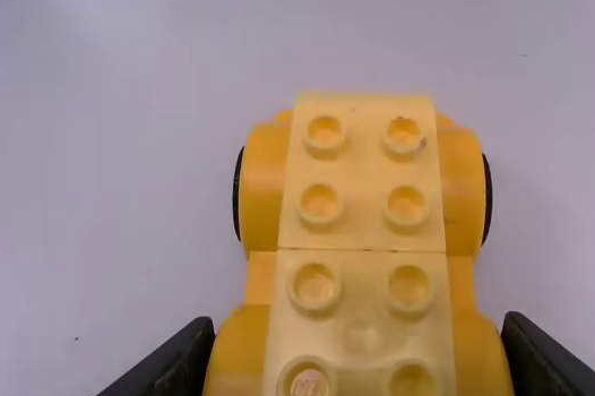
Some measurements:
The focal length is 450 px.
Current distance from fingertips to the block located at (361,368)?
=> Measured at the fingertips, my distance to the block located at (361,368) is 20 millimeters.
